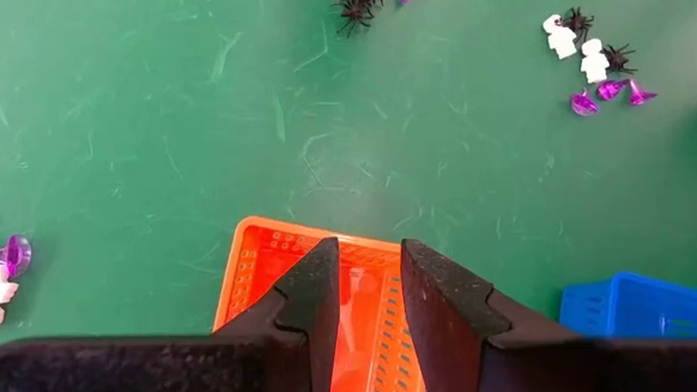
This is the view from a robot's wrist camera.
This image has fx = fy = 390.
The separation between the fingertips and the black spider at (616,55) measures three hundred thirty-nine millimetres.
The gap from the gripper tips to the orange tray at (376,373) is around one hundred seventy-three millimetres.
